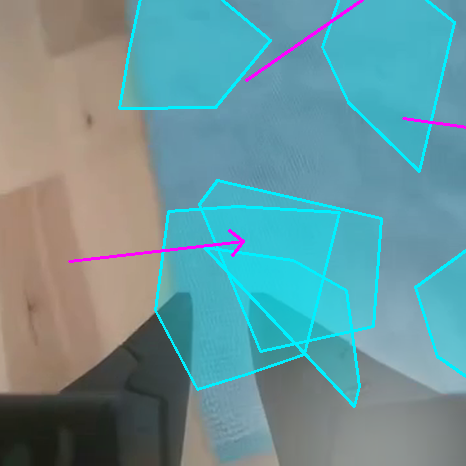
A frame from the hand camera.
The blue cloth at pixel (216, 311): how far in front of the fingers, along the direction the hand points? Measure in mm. 36 millimeters
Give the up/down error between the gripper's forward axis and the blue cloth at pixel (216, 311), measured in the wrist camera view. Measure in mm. down: 23 millimeters
